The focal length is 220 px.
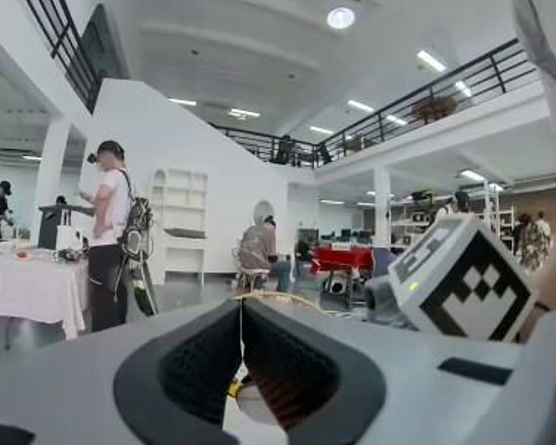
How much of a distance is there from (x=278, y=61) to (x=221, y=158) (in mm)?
4009

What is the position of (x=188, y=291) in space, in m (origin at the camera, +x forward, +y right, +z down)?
(3.055, -1.291, 1.037)

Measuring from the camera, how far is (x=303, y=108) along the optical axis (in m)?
7.491

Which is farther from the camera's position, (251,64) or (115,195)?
(251,64)

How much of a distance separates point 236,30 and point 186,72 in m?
2.259

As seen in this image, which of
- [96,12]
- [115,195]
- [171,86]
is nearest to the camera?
[115,195]

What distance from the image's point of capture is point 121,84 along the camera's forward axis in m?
3.077

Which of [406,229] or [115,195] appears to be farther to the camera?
[406,229]

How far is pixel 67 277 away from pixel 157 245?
240.4 centimetres

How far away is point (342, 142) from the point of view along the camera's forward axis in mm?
6249

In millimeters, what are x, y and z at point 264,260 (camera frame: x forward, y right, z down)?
(2626, -151, 446)

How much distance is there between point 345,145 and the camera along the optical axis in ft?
20.095

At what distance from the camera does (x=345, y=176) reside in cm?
577.9

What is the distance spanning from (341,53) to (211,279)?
6.572m

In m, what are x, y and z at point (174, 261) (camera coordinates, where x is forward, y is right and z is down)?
(3.436, -1.692, 0.683)

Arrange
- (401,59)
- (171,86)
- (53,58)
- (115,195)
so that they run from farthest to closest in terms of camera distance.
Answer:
(171,86) → (401,59) → (53,58) → (115,195)

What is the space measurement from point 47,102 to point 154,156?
189.4cm

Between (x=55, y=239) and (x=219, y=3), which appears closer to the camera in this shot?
(x=55, y=239)

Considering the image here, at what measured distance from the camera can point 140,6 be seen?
10.330ft

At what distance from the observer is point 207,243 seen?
3.729 m

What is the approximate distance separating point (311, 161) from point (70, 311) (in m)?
7.029

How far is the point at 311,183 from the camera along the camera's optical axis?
682.8cm

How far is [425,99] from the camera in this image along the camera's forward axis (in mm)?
3738
